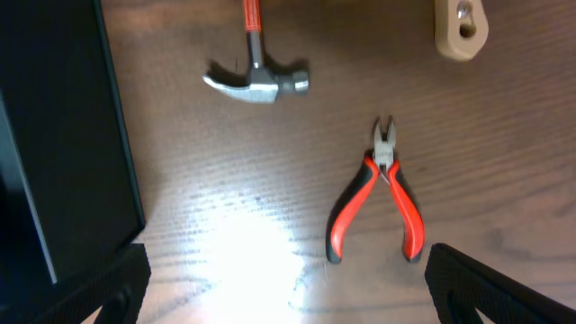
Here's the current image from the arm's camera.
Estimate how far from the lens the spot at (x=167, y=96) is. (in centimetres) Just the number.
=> 19.6
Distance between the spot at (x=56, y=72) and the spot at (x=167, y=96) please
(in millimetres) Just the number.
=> 63
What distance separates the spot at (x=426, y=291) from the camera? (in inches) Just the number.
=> 9.2
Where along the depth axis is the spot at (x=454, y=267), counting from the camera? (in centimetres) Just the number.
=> 8.0
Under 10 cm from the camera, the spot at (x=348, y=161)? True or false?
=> false
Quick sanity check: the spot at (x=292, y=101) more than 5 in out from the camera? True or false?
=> true
